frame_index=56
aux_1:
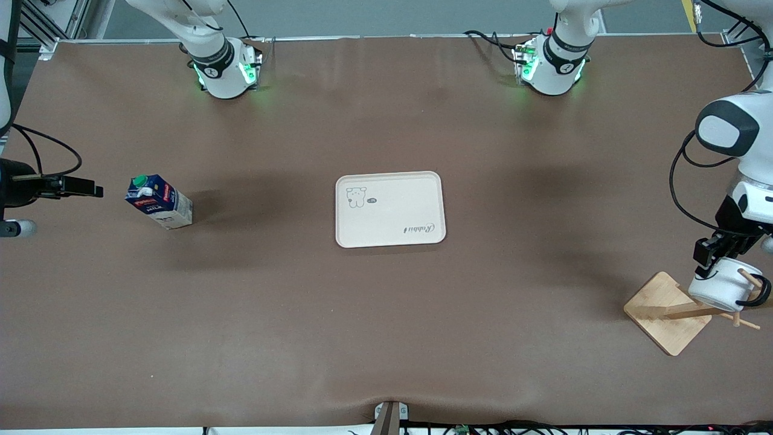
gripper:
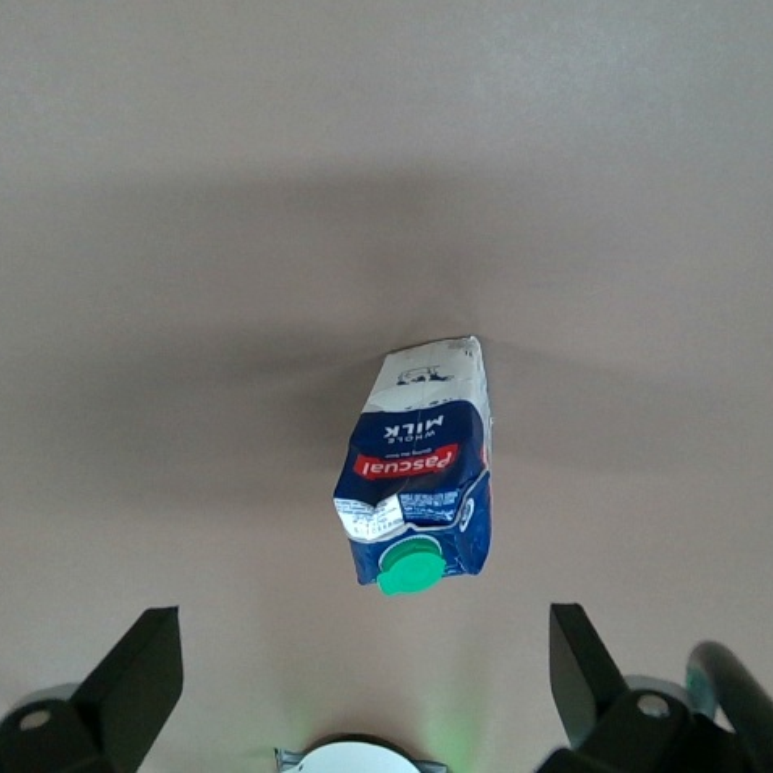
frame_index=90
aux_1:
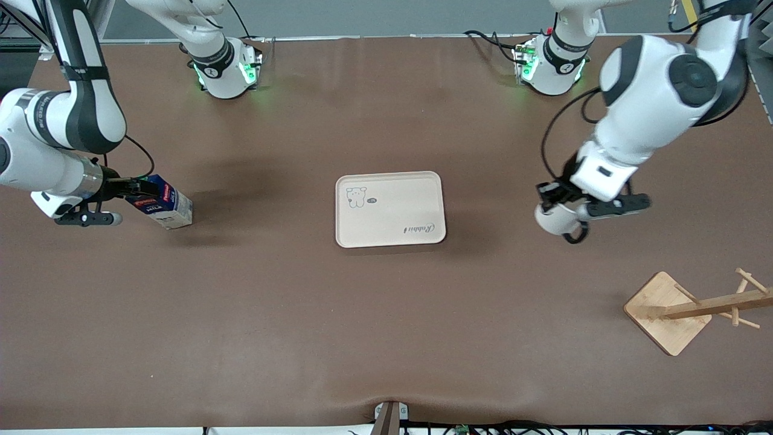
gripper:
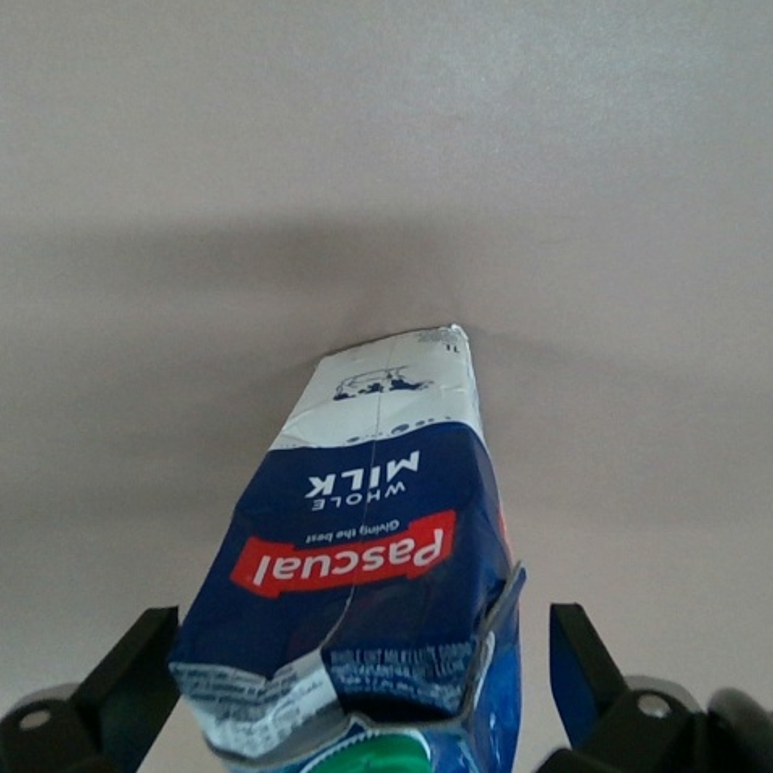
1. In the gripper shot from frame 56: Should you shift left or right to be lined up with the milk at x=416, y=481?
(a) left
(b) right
b
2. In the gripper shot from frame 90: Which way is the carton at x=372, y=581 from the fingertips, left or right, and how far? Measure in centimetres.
0.3 cm right
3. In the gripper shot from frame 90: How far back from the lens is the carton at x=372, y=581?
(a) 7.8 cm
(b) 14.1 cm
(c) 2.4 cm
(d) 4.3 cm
b
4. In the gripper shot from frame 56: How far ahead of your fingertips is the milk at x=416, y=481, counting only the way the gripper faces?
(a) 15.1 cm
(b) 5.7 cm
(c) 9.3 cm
a
